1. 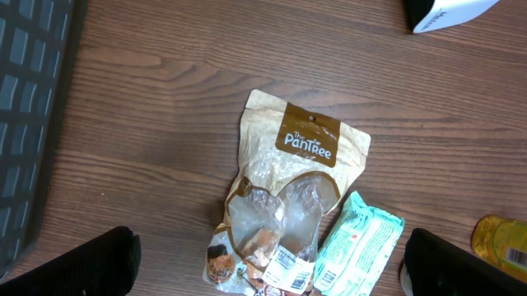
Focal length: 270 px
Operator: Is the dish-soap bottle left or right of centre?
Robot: right
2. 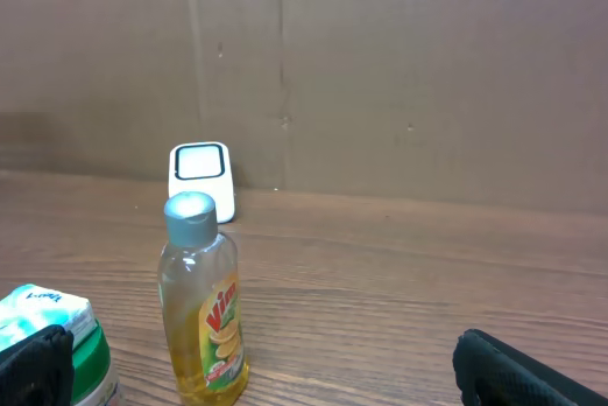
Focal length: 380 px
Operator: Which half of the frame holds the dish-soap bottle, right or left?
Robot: left
